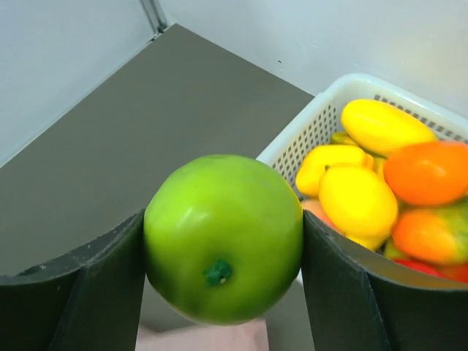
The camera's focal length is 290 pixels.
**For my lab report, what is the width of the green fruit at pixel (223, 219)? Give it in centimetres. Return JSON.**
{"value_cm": 6.5}

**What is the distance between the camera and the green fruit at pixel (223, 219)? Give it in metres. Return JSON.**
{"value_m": 0.103}

